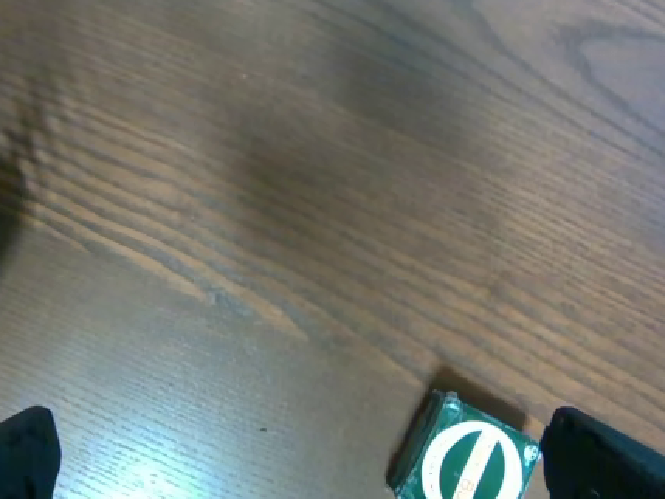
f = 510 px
range to the spot at [259, 330] = 289 millimetres.
range to the spot at [527, 430] = 306 millimetres.
range to the spot at [127, 284] = 280 millimetres.
